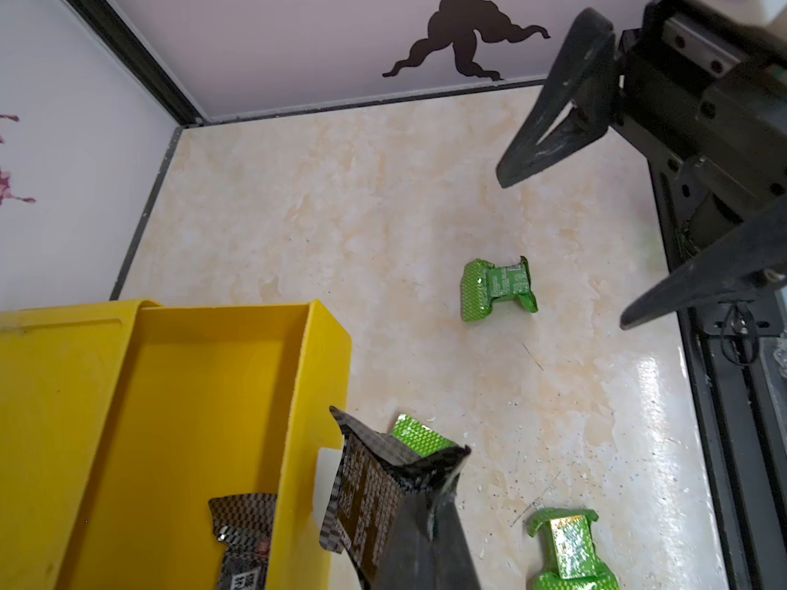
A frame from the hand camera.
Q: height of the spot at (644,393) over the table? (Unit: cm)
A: It's 0.0 cm up.
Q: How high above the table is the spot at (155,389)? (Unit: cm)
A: Its height is 15.8 cm.
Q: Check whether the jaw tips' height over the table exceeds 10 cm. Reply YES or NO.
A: YES.
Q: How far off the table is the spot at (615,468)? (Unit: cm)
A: It's 0.0 cm up.
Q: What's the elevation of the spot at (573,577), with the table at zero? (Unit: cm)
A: It's 1.8 cm up.
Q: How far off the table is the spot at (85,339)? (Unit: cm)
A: It's 22.0 cm up.
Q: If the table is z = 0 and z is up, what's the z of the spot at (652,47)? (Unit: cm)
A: It's 25.1 cm up.
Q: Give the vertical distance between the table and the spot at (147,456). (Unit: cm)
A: It's 15.6 cm up.
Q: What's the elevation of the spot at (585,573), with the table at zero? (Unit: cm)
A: It's 1.7 cm up.
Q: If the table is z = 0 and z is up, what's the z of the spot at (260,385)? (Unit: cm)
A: It's 15.4 cm up.
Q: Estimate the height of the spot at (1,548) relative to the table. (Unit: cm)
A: Its height is 21.9 cm.
